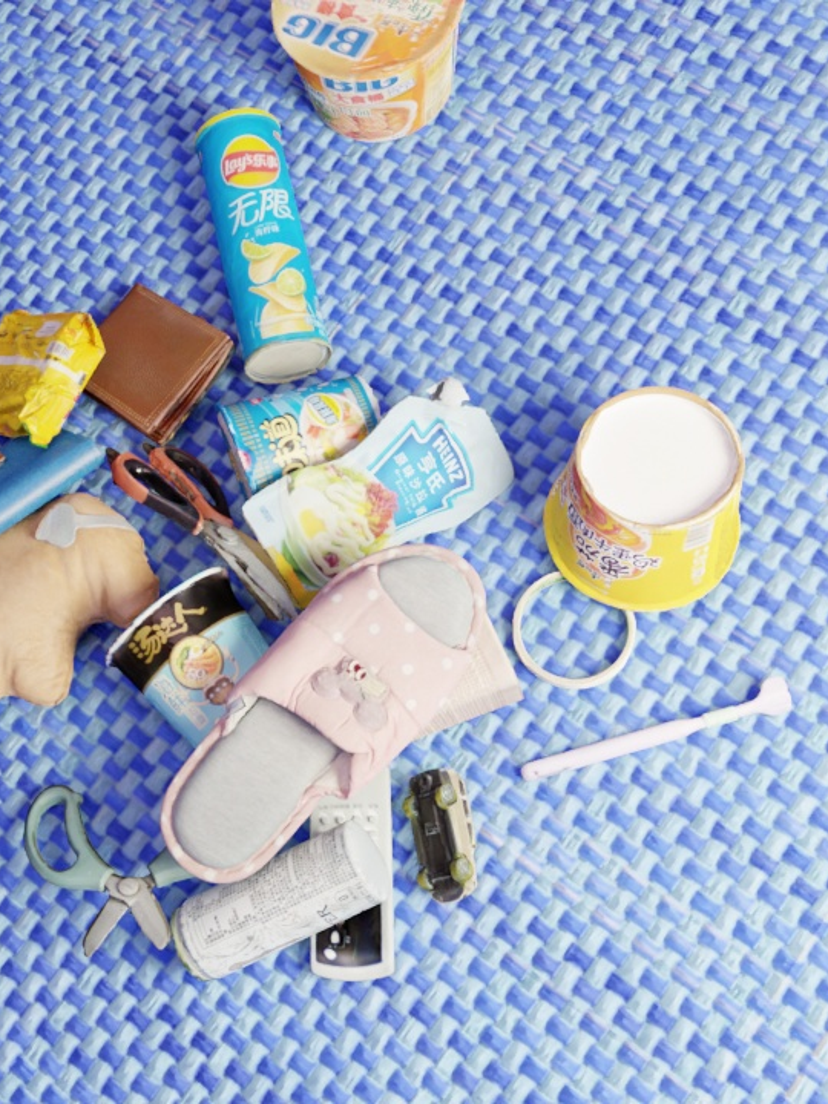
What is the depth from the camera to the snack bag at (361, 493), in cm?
101.9
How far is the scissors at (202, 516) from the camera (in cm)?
101.5
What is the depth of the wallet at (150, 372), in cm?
111.0
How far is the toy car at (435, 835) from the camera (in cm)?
96.9
